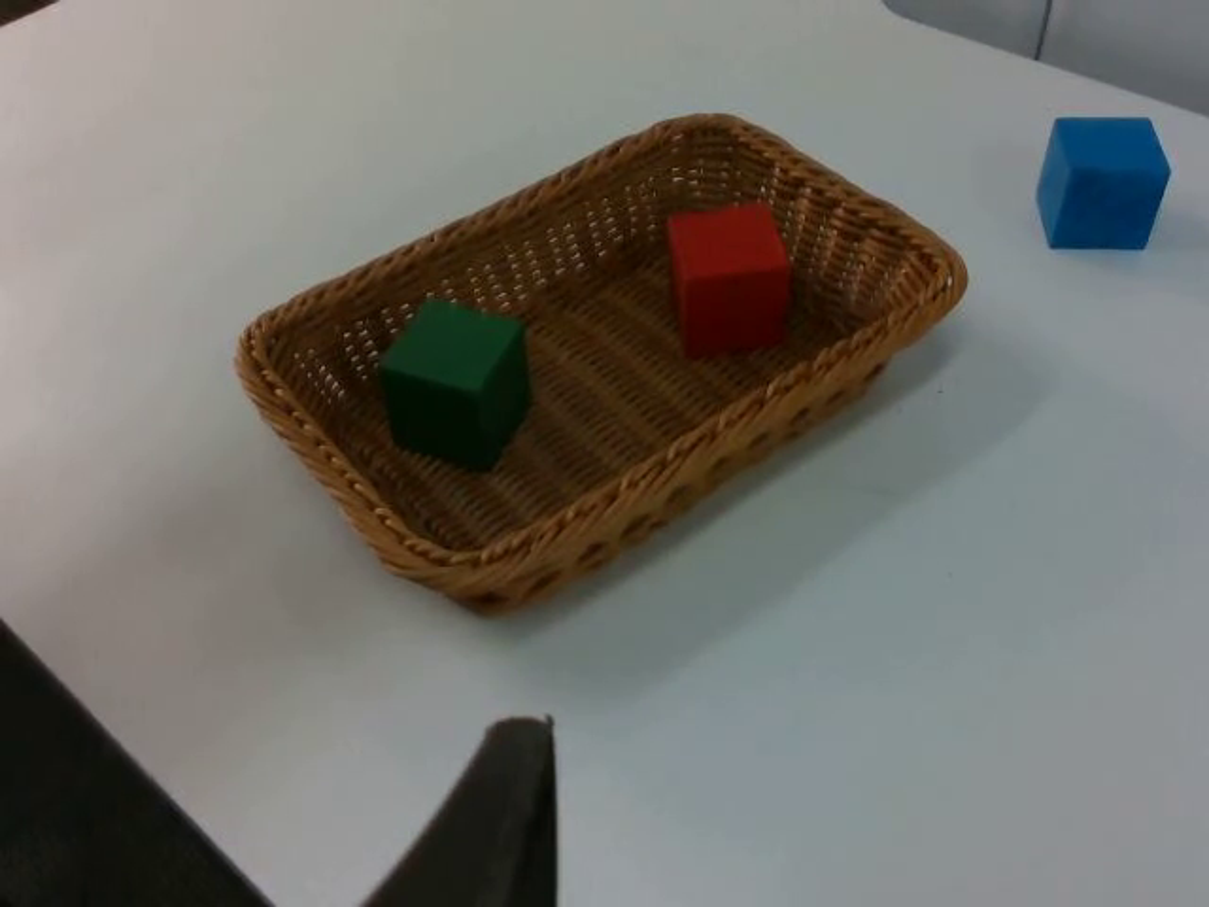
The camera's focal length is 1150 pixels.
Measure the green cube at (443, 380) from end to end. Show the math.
True size ≈ 7.1 cm
Opposite edges: (382, 365), (528, 403)
Size in pixels = √((528 − 382)² + (403 − 365)²) = 151 px
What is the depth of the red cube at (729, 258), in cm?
55.5
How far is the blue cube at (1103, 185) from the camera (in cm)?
58.8
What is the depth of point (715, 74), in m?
0.761
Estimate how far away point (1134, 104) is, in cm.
70.9
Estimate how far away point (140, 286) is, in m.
0.638
